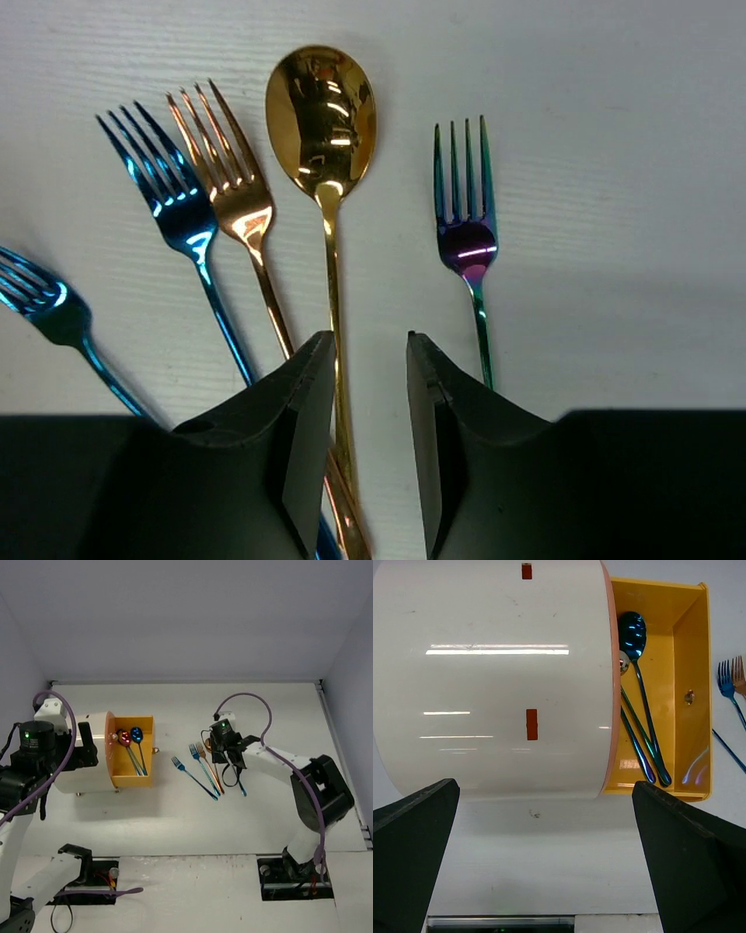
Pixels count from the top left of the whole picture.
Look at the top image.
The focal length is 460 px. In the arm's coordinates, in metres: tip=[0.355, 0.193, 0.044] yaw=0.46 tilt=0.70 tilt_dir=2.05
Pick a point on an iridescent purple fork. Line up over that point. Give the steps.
Iridescent purple fork: pixel (467, 221)
Where the gripper would land: (371, 315)
Offset right in the picture ≈ 0.037 m
Offset up in the picture ≈ 0.037 m
Picture right, in the arm's axes = (cos(yaw), sin(yaw)) = (cos(0.46), sin(0.46)) = (0.896, 0.444)
Picture up, in the arm's axes = (-sin(yaw), cos(yaw)) = (-0.444, 0.896)
Move = offset right × picture right + offset up × picture up = 0.037 × (0.896, 0.444) + 0.037 × (-0.444, 0.896) = (0.017, 0.050) m
New position = tip + move = (0.355, 0.193) + (0.017, 0.050) = (0.372, 0.243) m
Length of the move = √(0.017² + 0.050²) = 0.053 m
Lined up before the move (within 0.02 m)? 0.053 ≥ 0.02, so no
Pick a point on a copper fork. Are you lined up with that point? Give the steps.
Copper fork: pixel (227, 176)
Where the gripper would land: (371, 315)
Offset right in the picture ≈ -0.055 m
Offset up in the picture ≈ 0.056 m
Picture right, in the arm's axes = (cos(yaw), sin(yaw)) = (cos(0.46), sin(0.46)) = (0.896, 0.444)
Picture up, in the arm's axes = (-sin(yaw), cos(yaw)) = (-0.444, 0.896)
Move = offset right × picture right + offset up × picture up = -0.055 × (0.896, 0.444) + 0.056 × (-0.444, 0.896) = (-0.074, 0.026) m
New position = tip + move = (0.355, 0.193) + (-0.074, 0.026) = (0.281, 0.219) m
Length of the move = √((-0.074)² + 0.026²) = 0.078 m
Lined up (within 0.02 m)? 0.078 ≥ 0.02, so no
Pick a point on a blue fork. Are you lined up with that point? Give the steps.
Blue fork: pixel (163, 186)
Where the gripper would land: (371, 315)
Offset right in the picture ≈ -0.080 m
Offset up in the picture ≈ 0.052 m
Picture right, in the arm's axes = (cos(yaw), sin(yaw)) = (cos(0.46), sin(0.46)) = (0.896, 0.444)
Picture up, in the arm's axes = (-sin(yaw), cos(yaw)) = (-0.444, 0.896)
Move = offset right × picture right + offset up × picture up = -0.080 × (0.896, 0.444) + 0.052 × (-0.444, 0.896) = (-0.095, 0.011) m
New position = tip + move = (0.355, 0.193) + (-0.095, 0.011) = (0.260, 0.204) m
Length of the move = √((-0.095)² + 0.011²) = 0.096 m
Lined up (within 0.02 m)? 0.096 ≥ 0.02, so no
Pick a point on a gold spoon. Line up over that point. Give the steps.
Gold spoon: pixel (321, 105)
Where the gripper would land: (371, 315)
Offset right in the picture ≈ -0.016 m
Offset up in the picture ≈ 0.077 m
Picture right, in the arm's axes = (cos(yaw), sin(yaw)) = (cos(0.46), sin(0.46)) = (0.896, 0.444)
Picture up, in the arm's axes = (-sin(yaw), cos(yaw)) = (-0.444, 0.896)
Move = offset right × picture right + offset up × picture up = -0.016 × (0.896, 0.444) + 0.077 × (-0.444, 0.896) = (-0.049, 0.062) m
New position = tip + move = (0.355, 0.193) + (-0.049, 0.062) = (0.306, 0.255) m
Length of the move = √((-0.049)² + 0.062²) = 0.079 m
Lined up before the move (within 0.02 m)? 0.079 ≥ 0.02, so no
